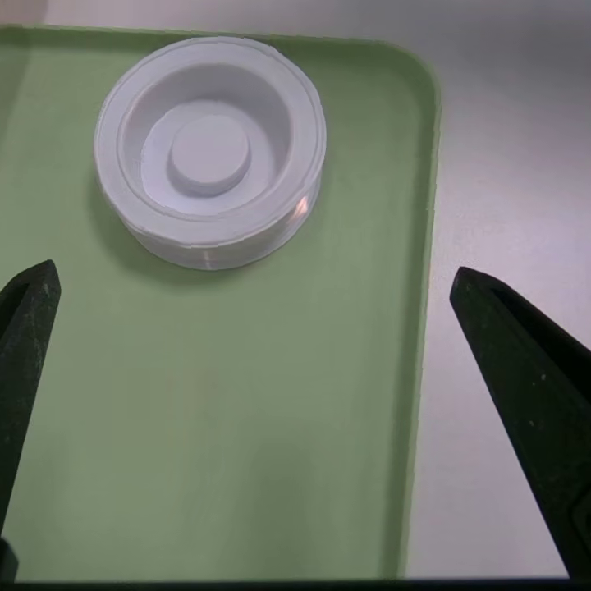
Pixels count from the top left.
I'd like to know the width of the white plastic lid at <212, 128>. 0.105 m
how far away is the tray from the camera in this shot 0.238 m
